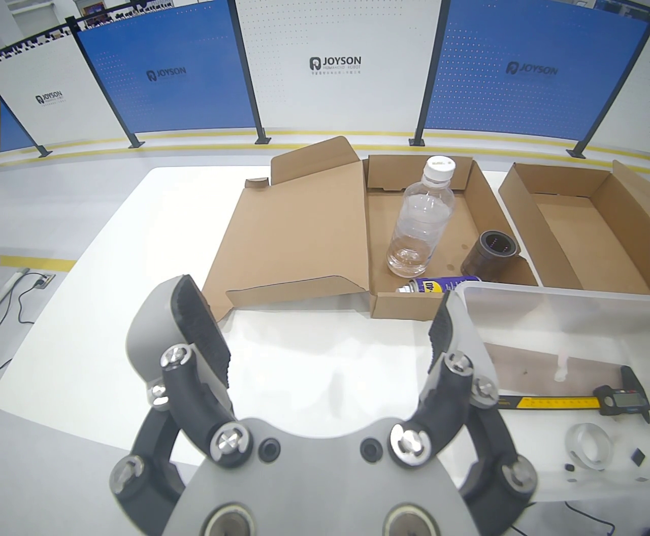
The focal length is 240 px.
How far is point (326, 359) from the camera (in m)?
0.33
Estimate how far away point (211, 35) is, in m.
1.75
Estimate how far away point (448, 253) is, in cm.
41.4
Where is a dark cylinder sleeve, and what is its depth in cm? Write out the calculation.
Position in the image: (495, 248)
Edges: (473, 246), (504, 267)
Apparent size = sqrt((504 - 473)**2 + (267 - 246)**2) = 37 px
Real size ~ 5.0 cm
Distance from the camera = focal length * real size / apparent size = 240 * 5.0 / 37 = 32.4 cm
